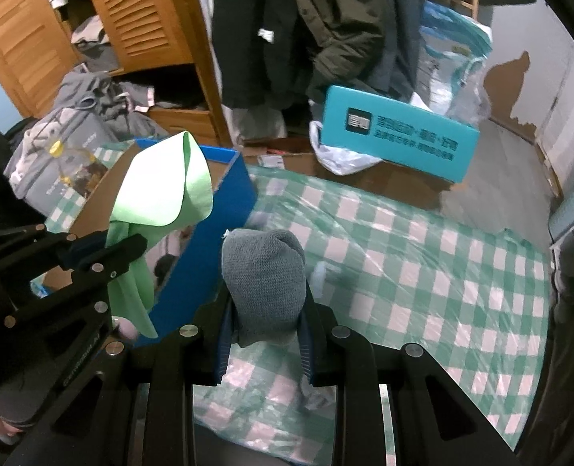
Input: Pixel 370,168 is how far from the camera? Report lengths in centimetres. Round it. Tell me briefly.
Output: Somewhere near 53 centimeters.
Input: Would you say pixel 437,259 lies more than 80 centimeters from where the camera is?
Output: no
Input: Find the distance between pixel 370,168 and pixel 206,365. Report lengths in centimetres. Round it. Tell me briefly.
Output: I'd say 54 centimeters.
Input: Is pixel 232,413 farther from the camera than pixel 426,141, or is it the other way around? Tell me briefly.
Output: Pixel 426,141 lies farther out.
